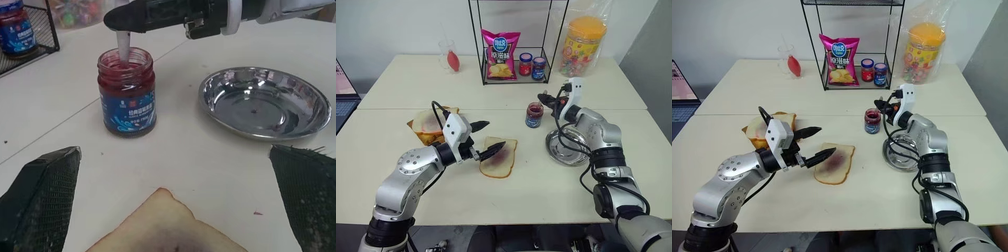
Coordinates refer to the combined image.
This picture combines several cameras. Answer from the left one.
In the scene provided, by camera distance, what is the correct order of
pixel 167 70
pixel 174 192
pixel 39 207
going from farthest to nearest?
pixel 167 70 > pixel 174 192 > pixel 39 207

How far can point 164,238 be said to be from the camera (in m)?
0.19

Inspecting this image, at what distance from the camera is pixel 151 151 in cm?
27.6

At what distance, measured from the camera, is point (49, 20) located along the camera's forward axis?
0.43m

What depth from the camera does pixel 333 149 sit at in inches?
11.11

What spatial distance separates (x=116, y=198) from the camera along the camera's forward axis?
0.758ft

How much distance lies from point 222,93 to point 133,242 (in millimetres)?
216

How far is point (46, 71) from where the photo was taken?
0.41 metres

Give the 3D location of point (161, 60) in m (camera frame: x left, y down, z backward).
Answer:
(0.012, -0.103, -0.438)

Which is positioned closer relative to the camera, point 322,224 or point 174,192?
point 322,224

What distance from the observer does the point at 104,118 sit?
290 millimetres

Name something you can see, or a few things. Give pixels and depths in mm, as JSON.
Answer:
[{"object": "spoon", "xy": [123, 43], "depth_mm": 257}]

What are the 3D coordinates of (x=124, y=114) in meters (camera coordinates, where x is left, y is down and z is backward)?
(0.043, -0.011, -0.270)

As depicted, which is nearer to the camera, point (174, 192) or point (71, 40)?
point (174, 192)

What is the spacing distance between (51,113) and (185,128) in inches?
6.29

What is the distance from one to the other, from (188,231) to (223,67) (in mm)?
279

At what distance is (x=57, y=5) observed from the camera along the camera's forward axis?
0.51 metres

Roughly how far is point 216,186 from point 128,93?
11.4 cm
